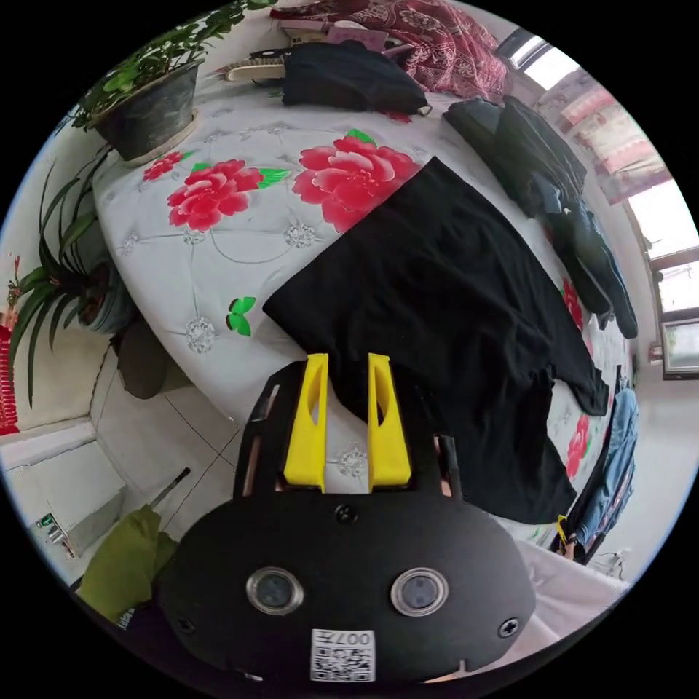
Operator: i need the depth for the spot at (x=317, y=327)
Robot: About 0.170 m.
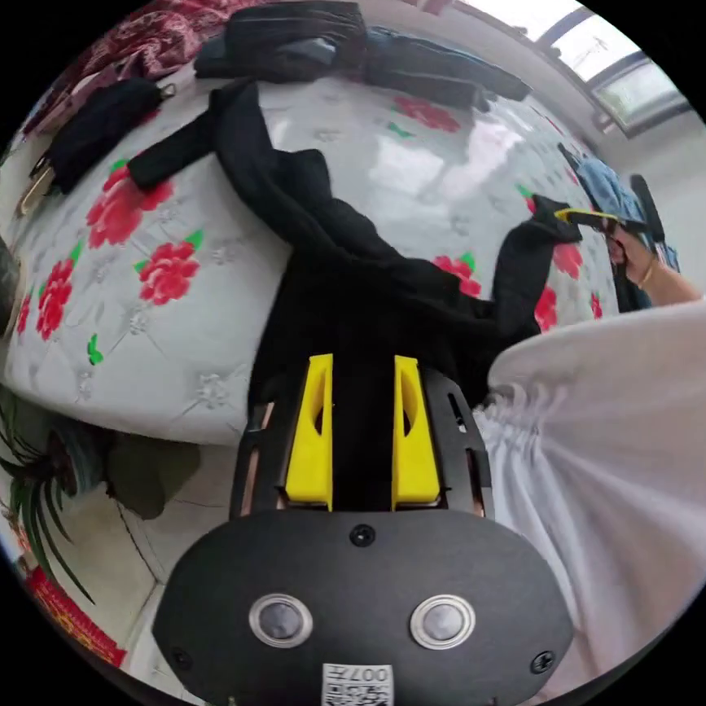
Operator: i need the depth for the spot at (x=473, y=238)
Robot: About 0.258 m.
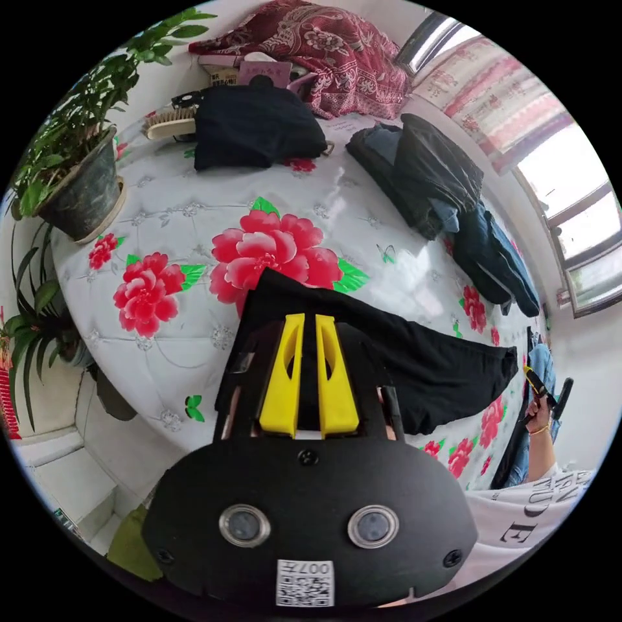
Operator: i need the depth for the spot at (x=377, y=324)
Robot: About 0.262 m.
